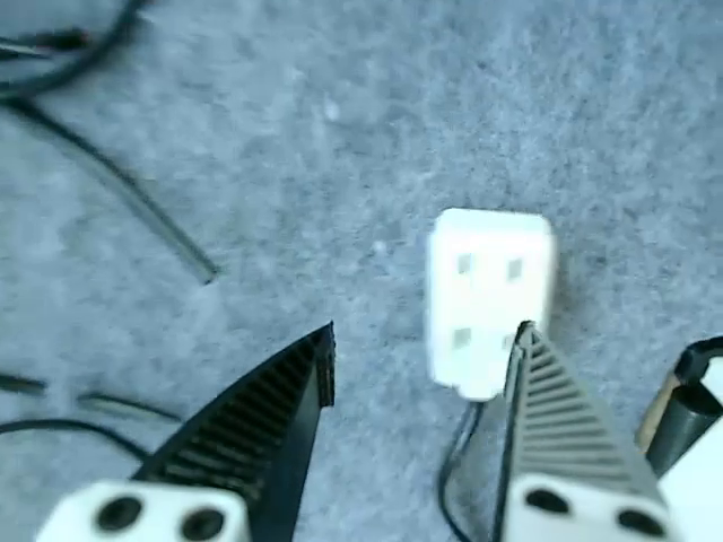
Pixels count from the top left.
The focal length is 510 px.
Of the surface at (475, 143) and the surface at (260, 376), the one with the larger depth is the surface at (475, 143).
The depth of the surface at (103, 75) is 13 centimetres.
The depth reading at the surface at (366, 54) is 13 centimetres.
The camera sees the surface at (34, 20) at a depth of 13 centimetres.
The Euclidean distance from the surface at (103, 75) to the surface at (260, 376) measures 9 centimetres.
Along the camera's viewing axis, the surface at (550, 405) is 10 centimetres out.
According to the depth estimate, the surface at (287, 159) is 14 centimetres from the camera.
